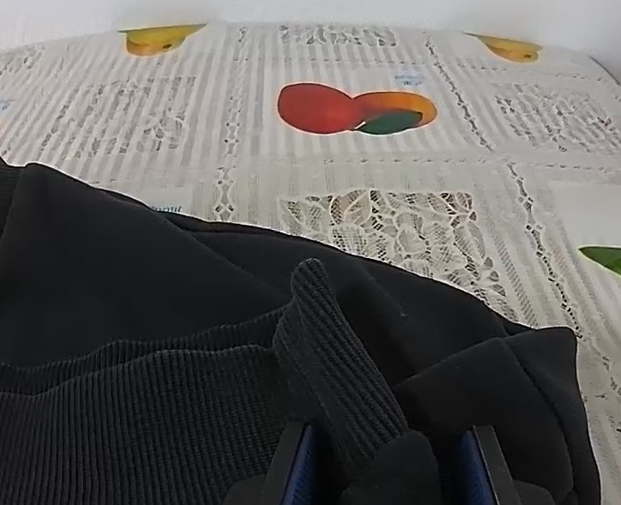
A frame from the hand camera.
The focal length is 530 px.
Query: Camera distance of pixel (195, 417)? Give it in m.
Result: 0.127 m.
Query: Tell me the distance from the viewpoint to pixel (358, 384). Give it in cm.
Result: 11.6 cm.
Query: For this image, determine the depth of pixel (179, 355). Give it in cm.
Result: 13.7 cm.
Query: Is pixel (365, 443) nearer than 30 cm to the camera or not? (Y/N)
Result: Y.
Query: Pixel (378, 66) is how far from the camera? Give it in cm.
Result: 30.9 cm.
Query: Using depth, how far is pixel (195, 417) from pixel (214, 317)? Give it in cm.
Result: 3.8 cm.
